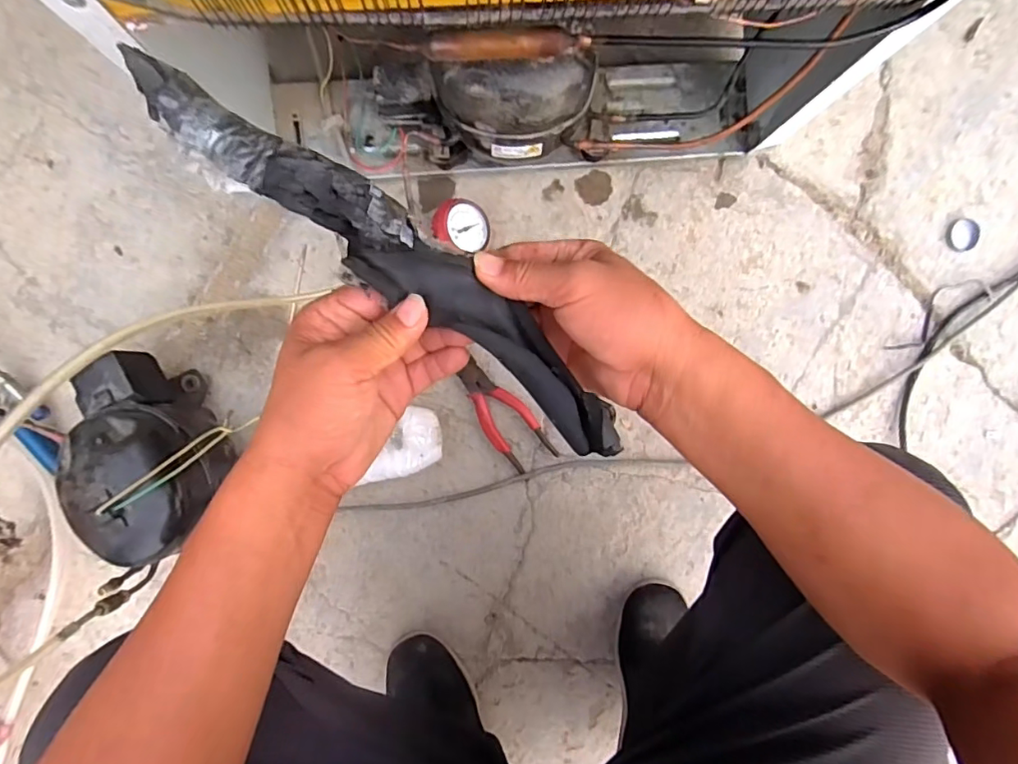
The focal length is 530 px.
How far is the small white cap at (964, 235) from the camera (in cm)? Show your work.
Opposite edges: (944, 235), (980, 235)
True size ≈ 4.5 cm
Size in pixels = 980 - 944 = 36 px
Depth = focal length * true size / size in pixels = 530 * 4.5 / 36 = 66.2 cm
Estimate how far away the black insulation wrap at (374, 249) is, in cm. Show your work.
Opposite edges: (119, 44), (613, 425)
True size ≈ 34.0 cm
Size in pixels = sqrt((613 - 119)^2 + (425 - 44)^2) = 624 px
Depth = focal length * true size / size in pixels = 530 * 34.0 / 624 = 28.9 cm
